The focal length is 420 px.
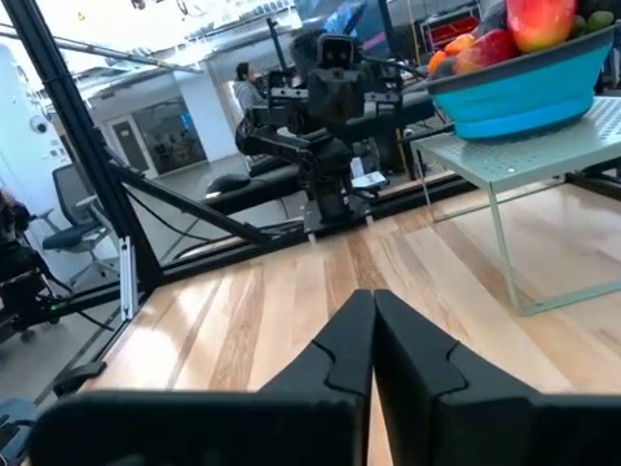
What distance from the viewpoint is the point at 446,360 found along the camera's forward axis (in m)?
0.067

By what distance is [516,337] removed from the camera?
1.169ft

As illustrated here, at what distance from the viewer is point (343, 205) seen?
2.513 ft

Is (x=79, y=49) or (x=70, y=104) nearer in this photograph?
(x=70, y=104)

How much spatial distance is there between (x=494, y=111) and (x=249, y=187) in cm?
78.1

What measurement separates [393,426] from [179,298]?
667mm

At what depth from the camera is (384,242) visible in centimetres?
64.6

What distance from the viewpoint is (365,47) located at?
3.438 feet

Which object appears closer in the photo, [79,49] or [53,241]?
[53,241]

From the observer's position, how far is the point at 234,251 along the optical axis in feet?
2.571

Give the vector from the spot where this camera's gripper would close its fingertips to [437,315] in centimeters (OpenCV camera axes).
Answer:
(11.5, 6.5, 31.7)

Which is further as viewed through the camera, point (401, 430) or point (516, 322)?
point (516, 322)

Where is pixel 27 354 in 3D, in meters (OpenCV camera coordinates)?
(-1.742, 0.748, 2.677)

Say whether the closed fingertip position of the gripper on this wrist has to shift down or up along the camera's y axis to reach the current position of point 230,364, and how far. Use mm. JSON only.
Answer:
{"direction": "down", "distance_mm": 125}

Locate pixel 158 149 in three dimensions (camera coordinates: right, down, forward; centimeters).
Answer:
(-143.5, -79.1, 408.0)

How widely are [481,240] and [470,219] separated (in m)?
0.082

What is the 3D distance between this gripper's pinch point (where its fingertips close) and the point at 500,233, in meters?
0.292

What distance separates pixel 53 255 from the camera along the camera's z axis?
138.35 inches

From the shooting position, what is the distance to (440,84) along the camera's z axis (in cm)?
42.2

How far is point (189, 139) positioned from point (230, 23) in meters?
1.125

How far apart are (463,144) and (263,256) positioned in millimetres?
411

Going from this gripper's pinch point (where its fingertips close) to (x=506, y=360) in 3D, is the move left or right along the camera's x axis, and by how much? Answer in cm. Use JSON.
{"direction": "right", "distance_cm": 14.4}

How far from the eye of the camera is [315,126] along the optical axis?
0.710 meters

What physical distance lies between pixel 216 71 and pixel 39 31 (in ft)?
11.714

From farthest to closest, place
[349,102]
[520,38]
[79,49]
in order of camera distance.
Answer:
[79,49] → [349,102] → [520,38]

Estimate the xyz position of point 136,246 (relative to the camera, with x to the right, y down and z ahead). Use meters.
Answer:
(-0.309, 0.024, 0.768)

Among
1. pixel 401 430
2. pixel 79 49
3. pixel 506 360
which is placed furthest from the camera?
pixel 79 49
